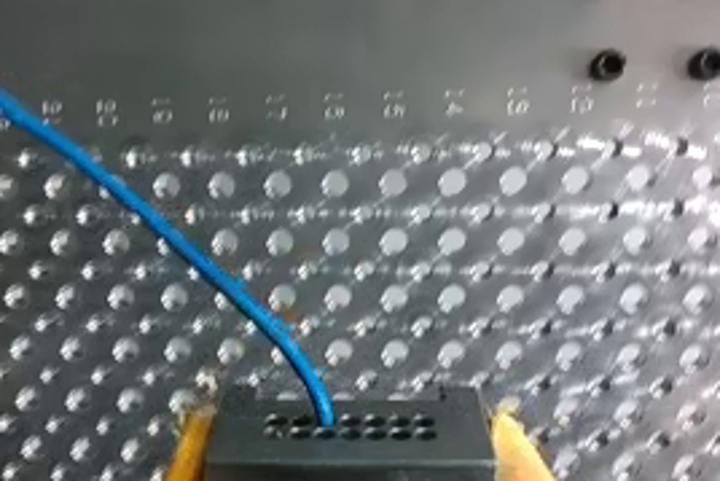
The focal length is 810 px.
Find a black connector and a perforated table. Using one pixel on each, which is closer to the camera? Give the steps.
Black connector: at (355, 444), depth: about 12.2 cm
Perforated table: at (635, 321), depth: about 27.3 cm
Compare the depths: 12.2 < 27.3
Answer: black connector
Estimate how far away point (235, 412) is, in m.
0.132
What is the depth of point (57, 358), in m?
0.305
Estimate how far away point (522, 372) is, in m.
0.282
